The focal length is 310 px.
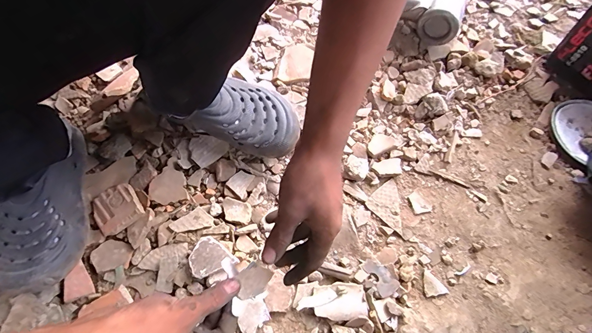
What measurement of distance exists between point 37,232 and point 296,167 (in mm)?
362

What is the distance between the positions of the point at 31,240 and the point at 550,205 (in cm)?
73.9

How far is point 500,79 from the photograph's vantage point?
1.925 ft

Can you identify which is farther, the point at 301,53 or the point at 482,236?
the point at 301,53

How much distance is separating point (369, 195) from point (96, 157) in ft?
1.481

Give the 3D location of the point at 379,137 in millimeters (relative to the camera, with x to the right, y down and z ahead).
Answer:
(146, -51, 540)

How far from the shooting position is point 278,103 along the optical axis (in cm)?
49.0

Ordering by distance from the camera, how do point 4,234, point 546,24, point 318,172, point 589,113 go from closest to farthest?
1. point 318,172
2. point 4,234
3. point 589,113
4. point 546,24

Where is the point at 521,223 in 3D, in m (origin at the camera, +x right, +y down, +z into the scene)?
(0.344, 0.086, 0.473)

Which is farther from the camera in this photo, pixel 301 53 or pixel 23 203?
pixel 301 53

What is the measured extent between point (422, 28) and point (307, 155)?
452mm

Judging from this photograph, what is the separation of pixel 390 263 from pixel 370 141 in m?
0.204

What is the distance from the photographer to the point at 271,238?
12.16 inches

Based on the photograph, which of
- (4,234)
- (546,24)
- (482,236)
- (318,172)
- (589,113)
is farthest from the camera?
(546,24)

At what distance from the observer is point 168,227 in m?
0.464

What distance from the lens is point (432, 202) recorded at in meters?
0.497

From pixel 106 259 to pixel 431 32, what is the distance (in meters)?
0.668

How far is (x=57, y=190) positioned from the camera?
0.423 meters

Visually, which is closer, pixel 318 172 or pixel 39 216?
pixel 318 172

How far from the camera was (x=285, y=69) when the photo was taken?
1.915 ft

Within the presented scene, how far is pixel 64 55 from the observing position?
34.3 cm

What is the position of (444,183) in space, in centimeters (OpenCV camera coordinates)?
(24.2, 2.7, 50.8)

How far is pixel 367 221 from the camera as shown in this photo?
0.475m
